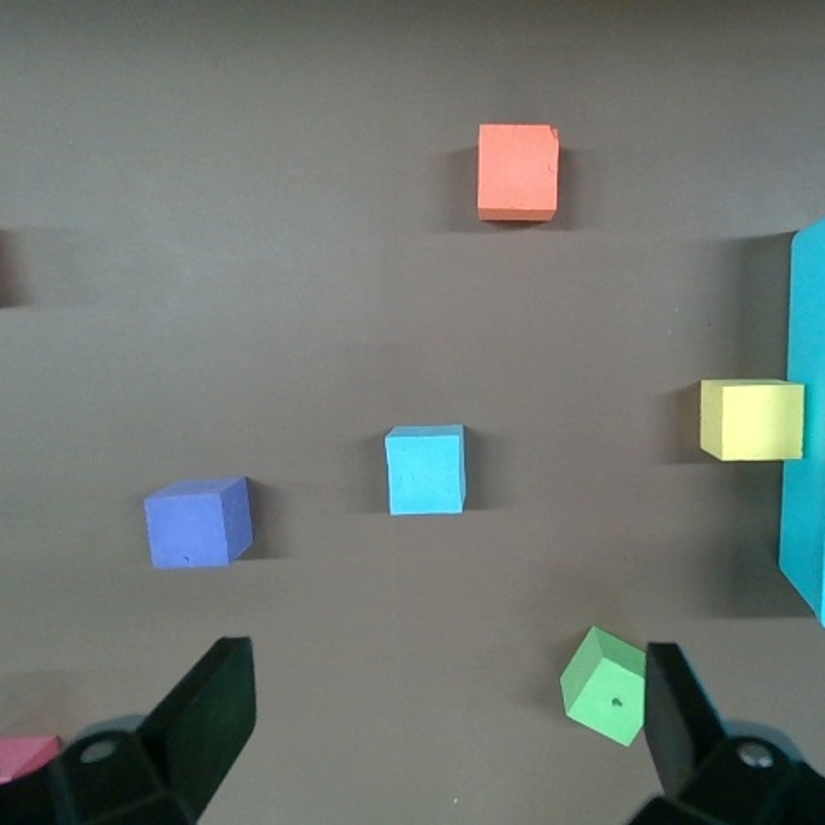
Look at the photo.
1. To help someone find the blue block at (423,454), should I tell them to look right of the resting block at (198,519) in the image?
yes
2. Does nudging the blue block at (423,454) toward the left edge of the picture mean closing in on the resting block at (198,519) sideways?
yes
